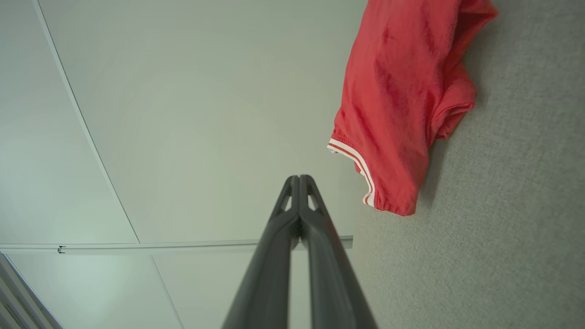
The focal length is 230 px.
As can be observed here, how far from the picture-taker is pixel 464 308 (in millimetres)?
154

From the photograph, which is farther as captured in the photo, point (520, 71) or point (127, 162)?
point (127, 162)

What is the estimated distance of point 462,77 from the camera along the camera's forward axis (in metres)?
0.139

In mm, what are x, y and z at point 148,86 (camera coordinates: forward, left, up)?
(457, 296, 160)

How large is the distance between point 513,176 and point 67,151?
770mm

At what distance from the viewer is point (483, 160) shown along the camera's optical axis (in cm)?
12.9

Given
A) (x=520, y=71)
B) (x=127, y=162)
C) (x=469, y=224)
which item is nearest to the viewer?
(x=520, y=71)

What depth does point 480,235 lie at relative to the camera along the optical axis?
0.448 feet

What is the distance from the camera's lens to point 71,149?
518mm

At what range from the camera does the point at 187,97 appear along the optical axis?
18.19 inches

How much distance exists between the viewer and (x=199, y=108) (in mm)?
471

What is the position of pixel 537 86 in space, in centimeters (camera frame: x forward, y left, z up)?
(9.8, -11.2, 3.6)

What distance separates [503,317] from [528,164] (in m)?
0.093

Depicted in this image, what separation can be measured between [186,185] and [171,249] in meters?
0.210

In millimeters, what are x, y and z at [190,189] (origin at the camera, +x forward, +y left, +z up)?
(549, 248, -61)

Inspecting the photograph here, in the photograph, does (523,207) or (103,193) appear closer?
(523,207)

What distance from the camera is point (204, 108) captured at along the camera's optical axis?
469mm

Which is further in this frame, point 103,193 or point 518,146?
point 103,193

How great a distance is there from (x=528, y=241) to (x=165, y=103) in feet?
1.812

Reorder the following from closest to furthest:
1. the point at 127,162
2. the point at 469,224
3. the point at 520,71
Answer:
the point at 520,71, the point at 469,224, the point at 127,162

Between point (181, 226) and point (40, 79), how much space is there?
1.496ft

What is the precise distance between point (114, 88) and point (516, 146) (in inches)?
24.23

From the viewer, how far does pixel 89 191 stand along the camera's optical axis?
563 mm
